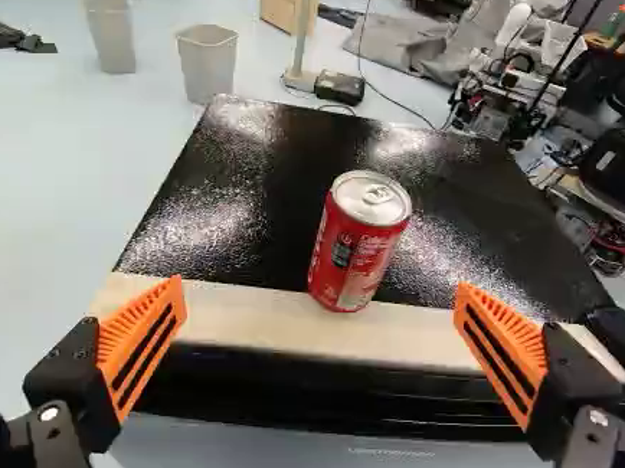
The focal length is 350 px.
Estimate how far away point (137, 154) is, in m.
1.642
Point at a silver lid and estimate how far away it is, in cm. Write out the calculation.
Location: (373, 198)
Endpoints: (334, 184), (410, 213)
Size in the image = √((410 − 334)² + (213 − 184)²) = 81 px
Physical size ≈ 5.4 cm
Distance from the camera = focal length × physical size ÷ size in the image = 350 × 5.4 ÷ 81 = 23.3 cm
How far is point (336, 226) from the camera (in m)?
0.232
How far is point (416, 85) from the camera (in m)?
2.972
